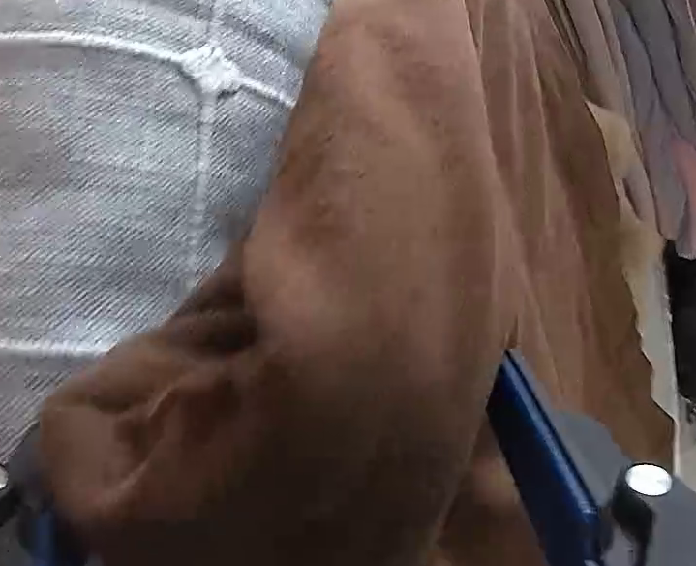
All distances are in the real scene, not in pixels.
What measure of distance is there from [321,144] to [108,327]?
57 millimetres

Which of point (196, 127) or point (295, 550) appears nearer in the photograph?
point (295, 550)

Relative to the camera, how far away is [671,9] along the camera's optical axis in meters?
0.602

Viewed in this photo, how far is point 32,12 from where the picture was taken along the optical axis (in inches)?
4.42

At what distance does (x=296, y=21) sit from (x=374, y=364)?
12.0cm

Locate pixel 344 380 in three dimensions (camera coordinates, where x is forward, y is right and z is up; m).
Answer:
(0.086, 0.000, -0.014)

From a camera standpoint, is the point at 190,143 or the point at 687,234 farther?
the point at 687,234

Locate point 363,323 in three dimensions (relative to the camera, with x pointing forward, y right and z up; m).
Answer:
(0.088, 0.002, -0.006)

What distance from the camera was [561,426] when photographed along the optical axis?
0.308 ft

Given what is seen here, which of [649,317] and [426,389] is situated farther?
[649,317]

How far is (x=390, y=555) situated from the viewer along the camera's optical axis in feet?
0.332

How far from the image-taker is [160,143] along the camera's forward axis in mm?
126

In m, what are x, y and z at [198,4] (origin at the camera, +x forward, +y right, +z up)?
(0.135, -0.037, 0.069)

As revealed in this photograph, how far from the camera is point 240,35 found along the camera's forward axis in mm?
145

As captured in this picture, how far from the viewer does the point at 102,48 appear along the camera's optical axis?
0.119 metres

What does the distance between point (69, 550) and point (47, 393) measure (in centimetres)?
3.7

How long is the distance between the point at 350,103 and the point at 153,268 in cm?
5.4

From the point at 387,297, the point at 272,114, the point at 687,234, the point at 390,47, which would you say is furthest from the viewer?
the point at 687,234

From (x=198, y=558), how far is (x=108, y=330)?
0.163 ft

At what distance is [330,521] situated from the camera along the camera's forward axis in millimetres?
94

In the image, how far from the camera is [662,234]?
2.928ft

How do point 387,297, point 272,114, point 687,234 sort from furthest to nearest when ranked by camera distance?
point 687,234
point 272,114
point 387,297

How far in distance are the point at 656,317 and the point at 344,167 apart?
109.6 centimetres
